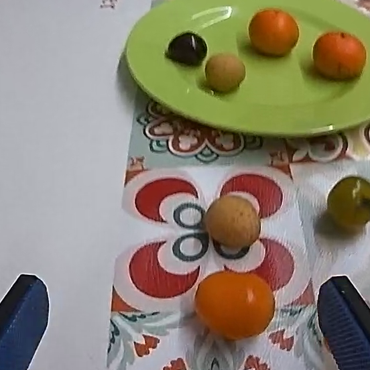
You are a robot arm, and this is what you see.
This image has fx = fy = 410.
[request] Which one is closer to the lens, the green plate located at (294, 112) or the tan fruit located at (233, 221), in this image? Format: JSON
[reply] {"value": "tan fruit"}
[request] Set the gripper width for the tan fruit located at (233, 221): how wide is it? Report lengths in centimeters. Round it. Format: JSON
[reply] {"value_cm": 3}
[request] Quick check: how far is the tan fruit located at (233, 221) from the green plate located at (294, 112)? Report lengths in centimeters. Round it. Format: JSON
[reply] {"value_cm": 10}
